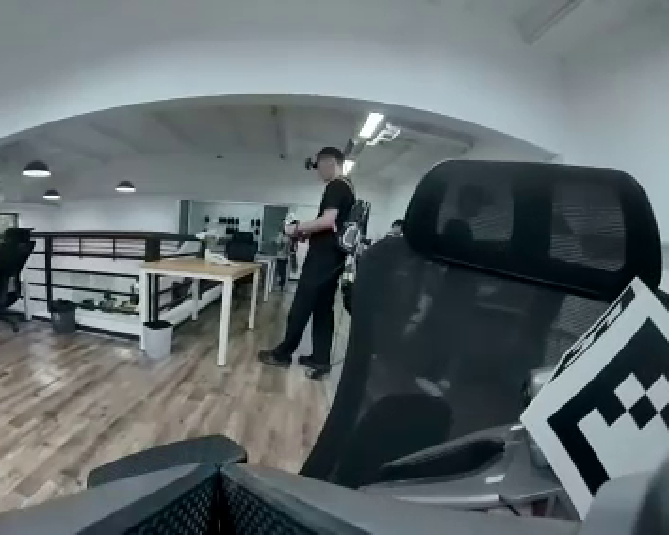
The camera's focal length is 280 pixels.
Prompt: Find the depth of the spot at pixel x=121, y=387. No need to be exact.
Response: 4 feet

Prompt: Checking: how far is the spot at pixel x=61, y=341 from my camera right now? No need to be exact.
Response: 5 feet

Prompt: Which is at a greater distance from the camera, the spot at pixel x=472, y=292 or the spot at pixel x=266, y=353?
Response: The spot at pixel x=266, y=353

